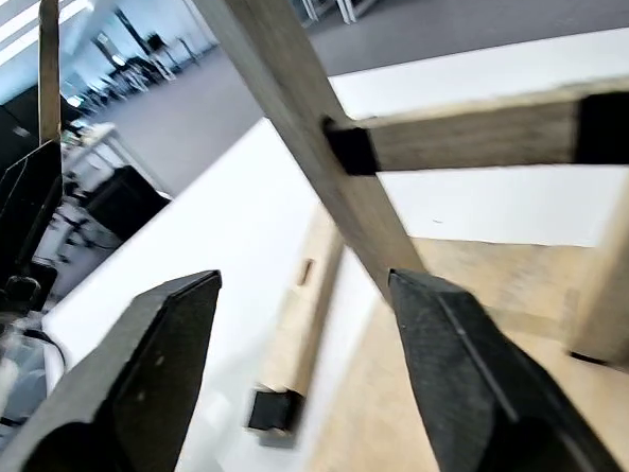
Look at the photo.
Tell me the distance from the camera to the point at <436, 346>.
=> 0.069 metres.
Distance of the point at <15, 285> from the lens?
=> 0.178 metres.
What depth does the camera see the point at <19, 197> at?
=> 0.173 metres.
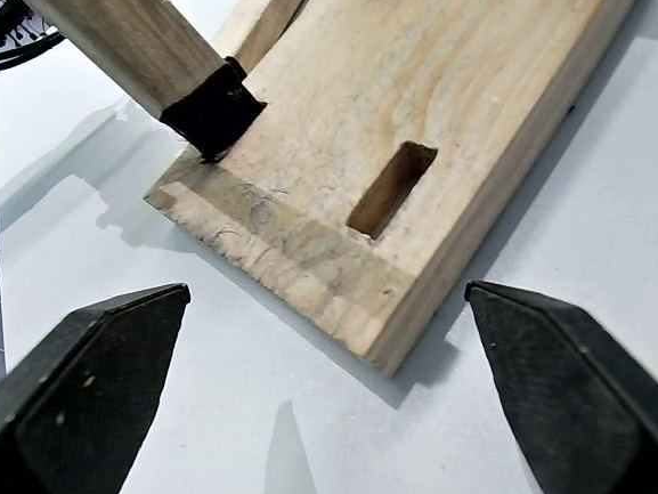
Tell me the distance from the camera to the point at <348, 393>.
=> 0.112 metres.
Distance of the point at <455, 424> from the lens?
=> 0.096 metres.
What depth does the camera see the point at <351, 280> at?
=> 0.107 metres.
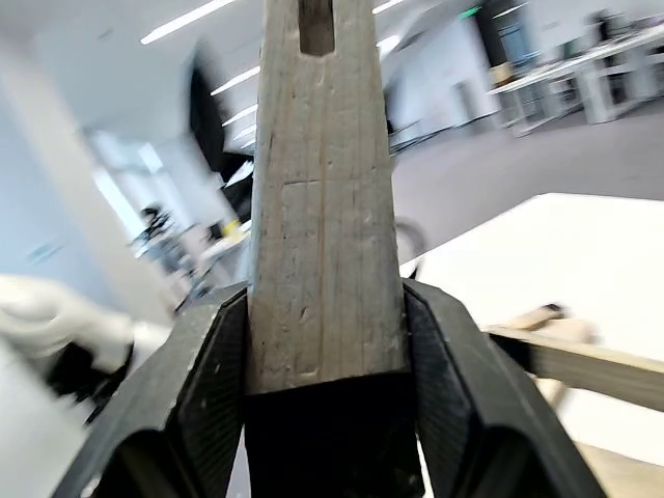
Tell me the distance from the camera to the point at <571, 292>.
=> 0.423 metres.
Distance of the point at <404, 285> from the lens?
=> 0.083 metres.
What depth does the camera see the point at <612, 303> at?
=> 0.375 metres.
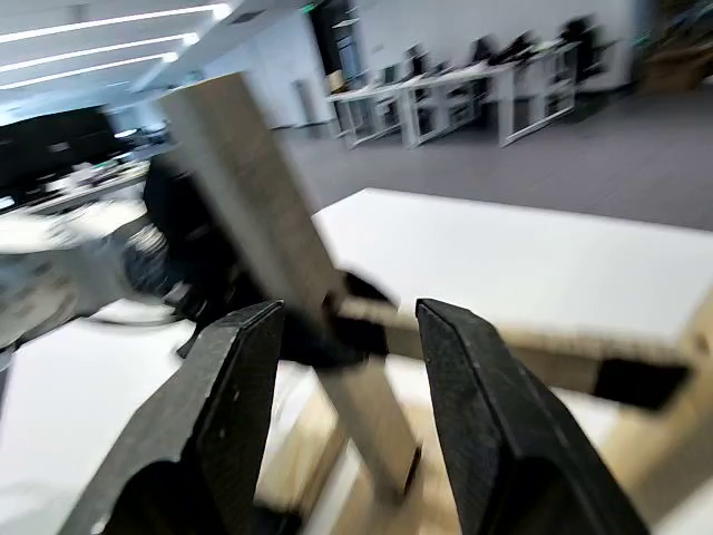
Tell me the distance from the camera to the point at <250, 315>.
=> 0.082 metres.
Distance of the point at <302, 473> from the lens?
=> 0.219 metres.
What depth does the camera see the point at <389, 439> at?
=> 0.195 metres.
